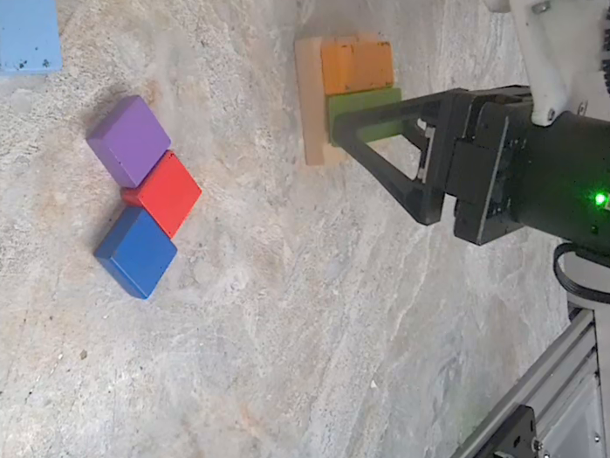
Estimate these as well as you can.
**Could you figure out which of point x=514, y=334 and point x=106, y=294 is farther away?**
Point x=514, y=334.

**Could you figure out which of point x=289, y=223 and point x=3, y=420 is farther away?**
Point x=289, y=223.

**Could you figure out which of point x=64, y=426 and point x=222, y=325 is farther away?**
Point x=222, y=325.

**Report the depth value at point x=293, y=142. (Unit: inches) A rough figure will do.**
Approximately 15 inches.

